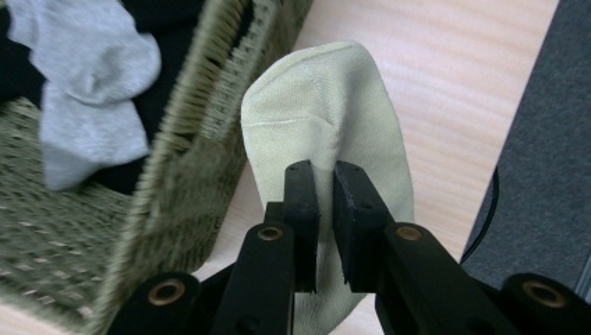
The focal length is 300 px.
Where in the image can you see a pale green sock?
(328, 131)

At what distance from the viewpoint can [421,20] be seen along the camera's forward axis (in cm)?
21.8

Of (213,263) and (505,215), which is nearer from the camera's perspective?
(213,263)

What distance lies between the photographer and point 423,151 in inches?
8.51

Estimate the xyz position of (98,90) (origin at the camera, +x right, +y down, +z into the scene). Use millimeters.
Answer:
(-140, -55, 215)

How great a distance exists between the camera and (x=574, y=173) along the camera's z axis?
2.624 feet

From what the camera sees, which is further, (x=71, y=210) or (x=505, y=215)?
(x=505, y=215)

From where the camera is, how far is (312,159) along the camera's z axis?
0.12m

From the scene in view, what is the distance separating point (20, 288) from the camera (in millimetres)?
121

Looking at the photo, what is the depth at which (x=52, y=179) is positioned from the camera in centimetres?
21.5

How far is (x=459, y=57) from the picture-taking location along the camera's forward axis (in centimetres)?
21.5

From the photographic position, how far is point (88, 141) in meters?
0.22

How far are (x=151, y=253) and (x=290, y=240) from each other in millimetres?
91

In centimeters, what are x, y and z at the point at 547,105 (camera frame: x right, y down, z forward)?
(67.4, -16.5, 80.3)

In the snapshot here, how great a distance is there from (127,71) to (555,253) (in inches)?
41.47

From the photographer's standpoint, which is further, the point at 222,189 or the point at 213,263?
the point at 213,263

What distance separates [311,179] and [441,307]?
53 millimetres

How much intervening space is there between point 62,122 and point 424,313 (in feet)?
0.84
